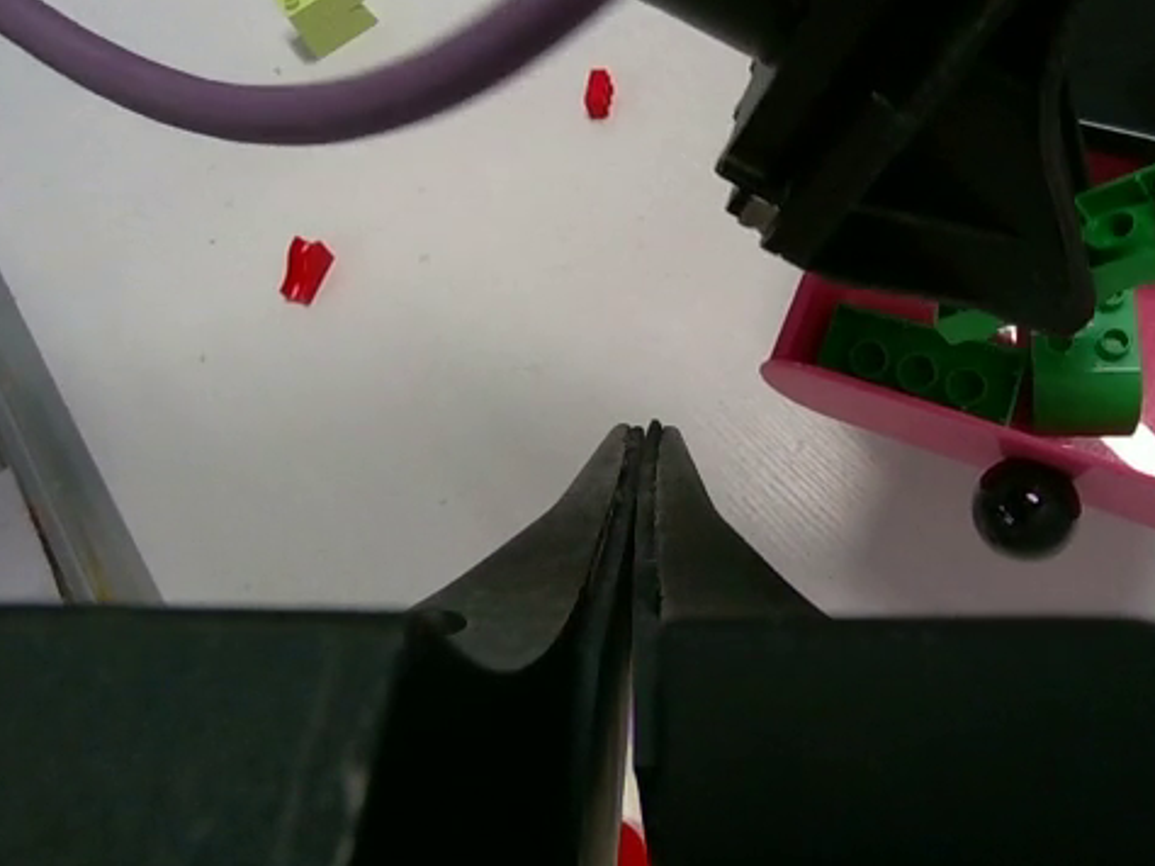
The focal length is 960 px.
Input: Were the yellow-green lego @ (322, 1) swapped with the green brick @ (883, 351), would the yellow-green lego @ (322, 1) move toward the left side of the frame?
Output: No.
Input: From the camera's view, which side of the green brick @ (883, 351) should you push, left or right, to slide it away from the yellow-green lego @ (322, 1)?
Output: Left.
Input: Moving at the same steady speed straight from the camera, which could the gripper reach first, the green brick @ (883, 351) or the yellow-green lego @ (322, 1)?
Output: The green brick.
